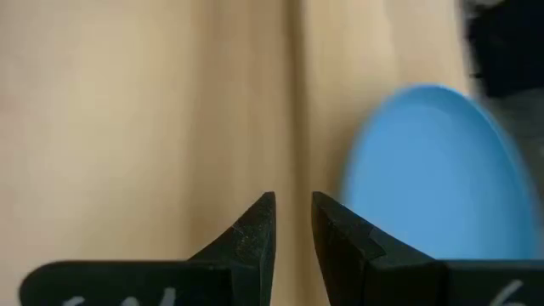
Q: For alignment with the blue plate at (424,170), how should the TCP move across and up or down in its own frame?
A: 105 mm to the right, 27 mm down
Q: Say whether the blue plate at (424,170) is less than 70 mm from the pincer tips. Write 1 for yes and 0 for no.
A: 0
